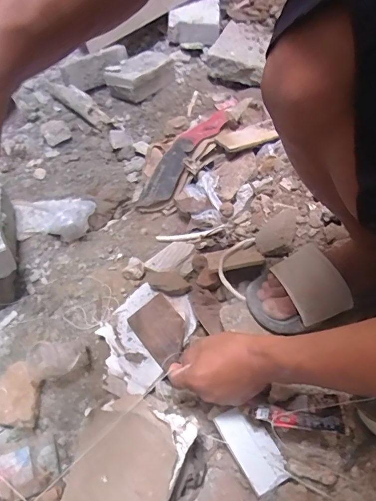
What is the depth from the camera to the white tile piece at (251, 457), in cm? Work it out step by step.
Edges: (229, 409), (276, 487)
Real size across the view ~ 10.1 cm
Size in the image = sqrt((276 - 229)**2 + (487 - 409)**2) = 91 px
Focal length ~ 380 px
Distance from the camera = focal length * real size / size in the image = 380 * 10.1 / 91 = 42.2 cm
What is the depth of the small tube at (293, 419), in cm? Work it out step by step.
Edges: (254, 412), (344, 428)
Real size across the view ~ 9.7 cm
Size in the image = sqrt((344 - 254)**2 + (428 - 412)**2) = 91 px
Distance from the camera = focal length * real size / size in the image = 380 * 9.7 / 91 = 40.5 cm
